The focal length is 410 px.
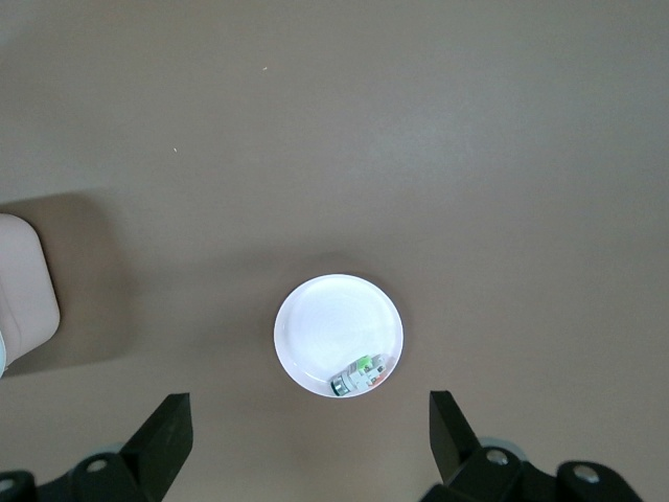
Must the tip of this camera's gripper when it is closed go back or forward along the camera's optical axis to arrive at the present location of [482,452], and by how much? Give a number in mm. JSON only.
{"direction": "back", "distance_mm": 56}

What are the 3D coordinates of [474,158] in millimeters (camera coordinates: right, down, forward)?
(185, -128, 546)

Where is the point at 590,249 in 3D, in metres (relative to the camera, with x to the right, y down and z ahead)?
(0.351, -0.005, 0.557)

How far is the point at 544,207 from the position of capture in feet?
1.810

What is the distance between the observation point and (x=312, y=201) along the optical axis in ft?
1.854

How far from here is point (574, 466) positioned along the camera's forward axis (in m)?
0.098

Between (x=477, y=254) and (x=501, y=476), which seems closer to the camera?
(x=501, y=476)

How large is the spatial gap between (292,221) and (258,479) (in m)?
0.414

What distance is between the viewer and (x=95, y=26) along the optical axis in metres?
0.541

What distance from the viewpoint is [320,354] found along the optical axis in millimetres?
595

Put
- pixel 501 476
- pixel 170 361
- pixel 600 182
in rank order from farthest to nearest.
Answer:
pixel 170 361
pixel 600 182
pixel 501 476

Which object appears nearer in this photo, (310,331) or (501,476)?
(501,476)

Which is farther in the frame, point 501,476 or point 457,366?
point 457,366

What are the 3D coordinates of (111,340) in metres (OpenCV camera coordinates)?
(-0.343, 0.133, 0.611)

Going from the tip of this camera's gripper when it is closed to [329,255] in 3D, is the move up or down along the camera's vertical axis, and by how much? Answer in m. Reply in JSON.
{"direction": "up", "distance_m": 0.055}

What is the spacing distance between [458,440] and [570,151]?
1.777 ft

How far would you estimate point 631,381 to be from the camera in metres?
0.583

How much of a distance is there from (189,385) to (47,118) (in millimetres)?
435

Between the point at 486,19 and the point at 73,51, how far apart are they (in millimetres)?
555

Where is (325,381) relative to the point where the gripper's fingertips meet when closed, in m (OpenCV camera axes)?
(-0.006, 0.130, 0.434)

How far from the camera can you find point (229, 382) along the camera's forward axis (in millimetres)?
613

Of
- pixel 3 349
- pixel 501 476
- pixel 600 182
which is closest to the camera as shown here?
pixel 501 476

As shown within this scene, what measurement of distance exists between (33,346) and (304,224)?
40.5 cm

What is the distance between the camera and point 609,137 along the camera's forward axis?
533 millimetres

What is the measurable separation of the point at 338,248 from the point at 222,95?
0.860 ft

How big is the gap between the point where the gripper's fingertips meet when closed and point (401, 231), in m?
0.424

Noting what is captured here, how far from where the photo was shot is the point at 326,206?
0.566 meters
